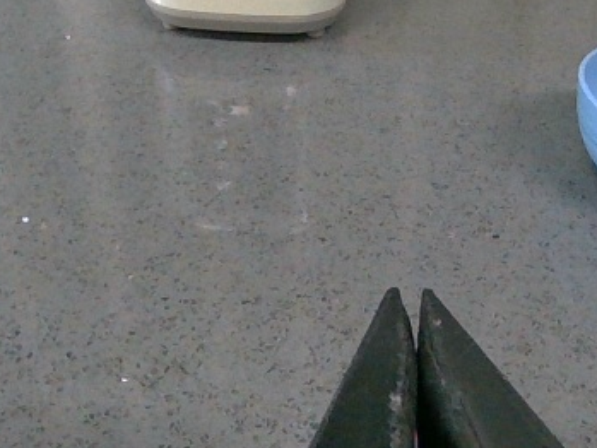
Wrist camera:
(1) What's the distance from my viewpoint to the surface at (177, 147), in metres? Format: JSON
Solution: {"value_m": 0.390}
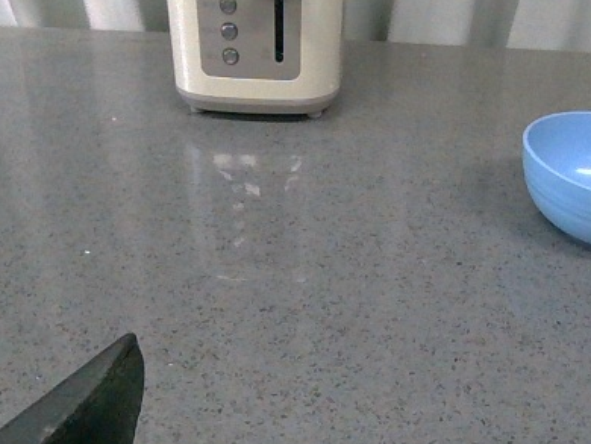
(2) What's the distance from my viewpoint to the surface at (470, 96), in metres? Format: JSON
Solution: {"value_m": 0.625}
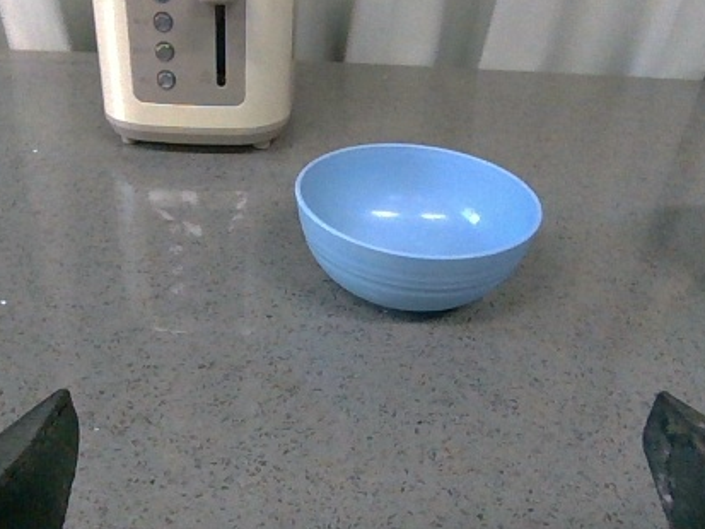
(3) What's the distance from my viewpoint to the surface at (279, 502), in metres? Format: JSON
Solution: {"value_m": 0.266}
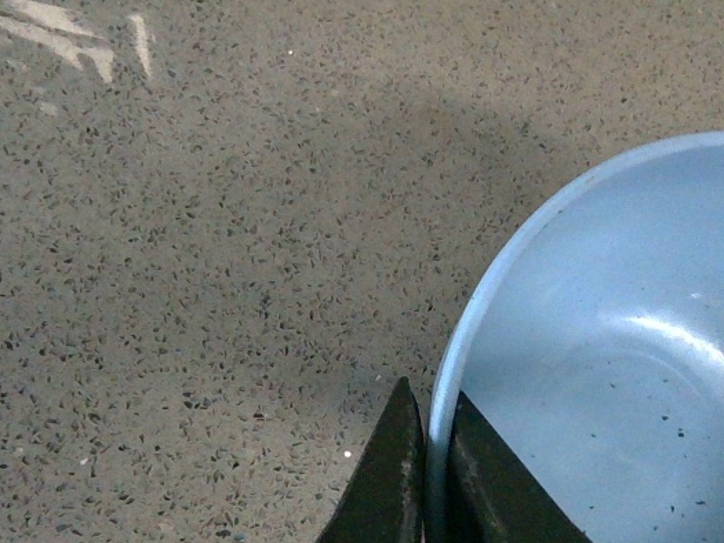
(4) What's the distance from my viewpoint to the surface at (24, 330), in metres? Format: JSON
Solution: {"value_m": 0.175}
